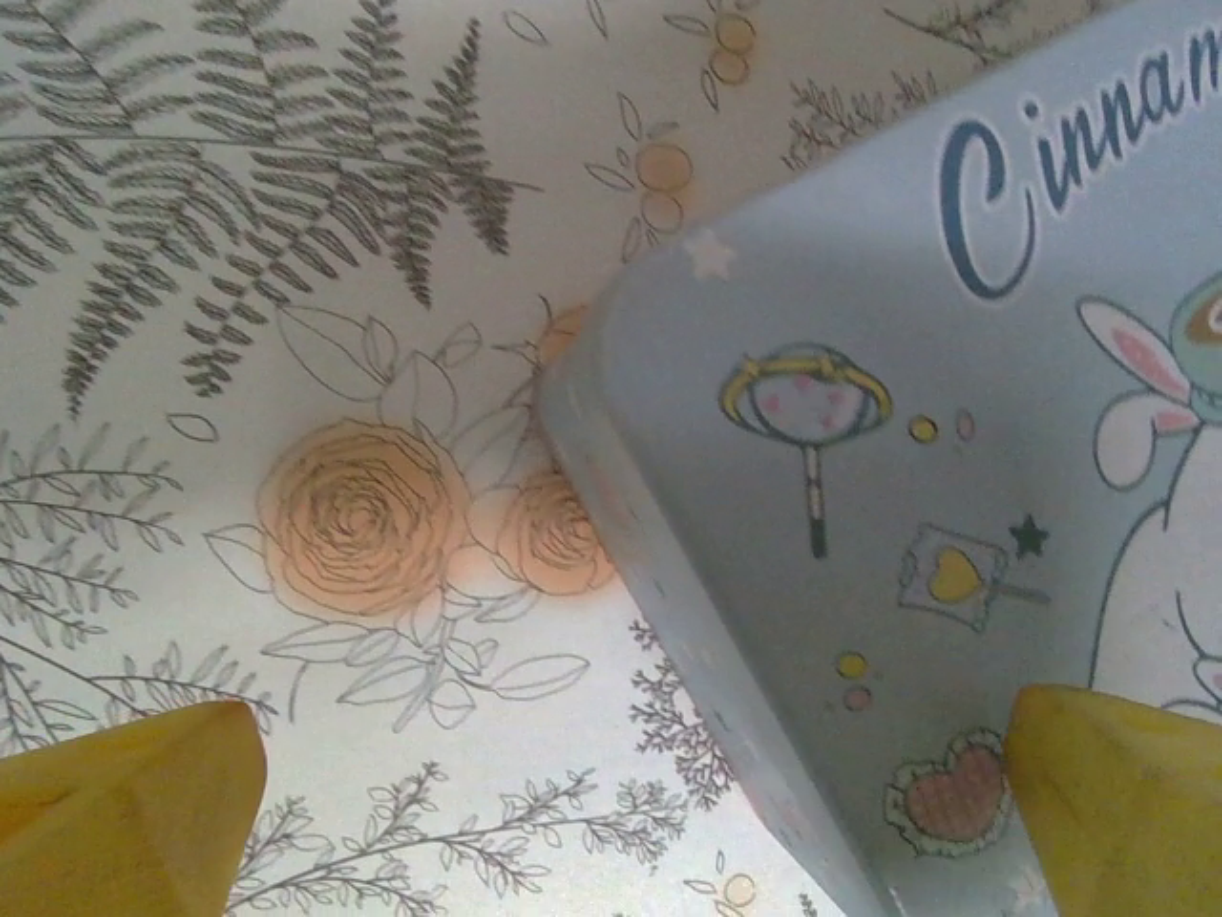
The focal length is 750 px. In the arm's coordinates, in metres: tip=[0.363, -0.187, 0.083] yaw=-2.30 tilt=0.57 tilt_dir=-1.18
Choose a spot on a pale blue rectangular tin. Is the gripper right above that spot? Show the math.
Pale blue rectangular tin: at (917, 478)
Going straight down, the gripper lands at: (546, 641)
Error right in the picture ≈ 0.034 m
Error up in the picture ≈ 0.031 m
Picture right, in the arm's axes = (cos(yaw), sin(yaw)) = (cos(-2.30), sin(-2.30)) = (-0.666, -0.746)
Picture up, in the arm's axes = (-sin(yaw), cos(yaw)) = (0.746, -0.666)
Move = error right · picture right + error up · picture up = 0.034 · (-0.666, -0.746) + 0.031 · (0.746, -0.666) = (0.000, -0.046) m
New position = tip + move = (0.363, -0.187) + (0.000, -0.046) = (0.363, -0.233) m
Distance to move = √(0.000² + (-0.046)²) = 0.046 m
Lined up (within 0.02 m)? 0.046 ≥ 0.02, so no
